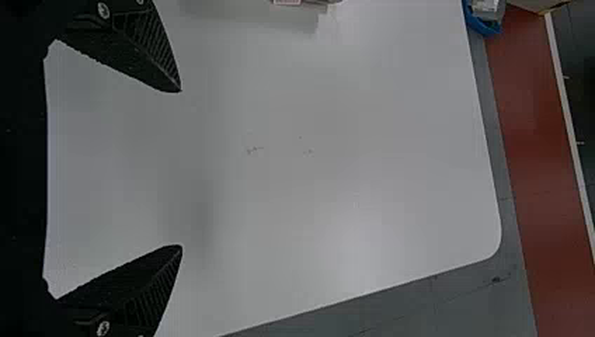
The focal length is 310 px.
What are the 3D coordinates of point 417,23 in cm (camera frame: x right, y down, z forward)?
(14.3, -17.9, 37.6)

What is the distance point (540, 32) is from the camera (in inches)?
89.70

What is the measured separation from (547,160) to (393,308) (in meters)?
1.614

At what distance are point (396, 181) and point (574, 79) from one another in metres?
3.052

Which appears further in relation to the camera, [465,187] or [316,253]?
[465,187]

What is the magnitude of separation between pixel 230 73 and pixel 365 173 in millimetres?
158

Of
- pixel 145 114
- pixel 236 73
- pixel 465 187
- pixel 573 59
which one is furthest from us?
pixel 573 59

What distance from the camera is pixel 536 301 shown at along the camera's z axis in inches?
69.04

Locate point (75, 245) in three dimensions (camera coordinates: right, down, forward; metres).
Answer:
(-0.146, 0.050, 0.194)

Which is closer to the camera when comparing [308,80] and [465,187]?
[308,80]

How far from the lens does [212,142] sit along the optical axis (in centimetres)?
24.3

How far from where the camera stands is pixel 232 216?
24.2 centimetres

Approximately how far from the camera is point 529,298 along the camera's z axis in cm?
173.4

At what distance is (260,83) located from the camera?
0.268 meters

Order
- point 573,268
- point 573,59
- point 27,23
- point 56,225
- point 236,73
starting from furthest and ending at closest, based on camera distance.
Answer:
point 573,59 > point 573,268 > point 236,73 > point 56,225 > point 27,23

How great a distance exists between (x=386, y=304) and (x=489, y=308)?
69.4 cm

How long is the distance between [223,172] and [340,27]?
197 millimetres

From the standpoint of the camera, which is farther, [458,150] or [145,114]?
[458,150]

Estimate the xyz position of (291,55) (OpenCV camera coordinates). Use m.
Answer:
(-0.010, -0.105, 0.287)

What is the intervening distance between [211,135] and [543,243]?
7.616 feet

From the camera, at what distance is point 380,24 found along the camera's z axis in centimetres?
34.6

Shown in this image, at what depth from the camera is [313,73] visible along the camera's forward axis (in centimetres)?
29.5

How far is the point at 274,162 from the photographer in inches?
10.39
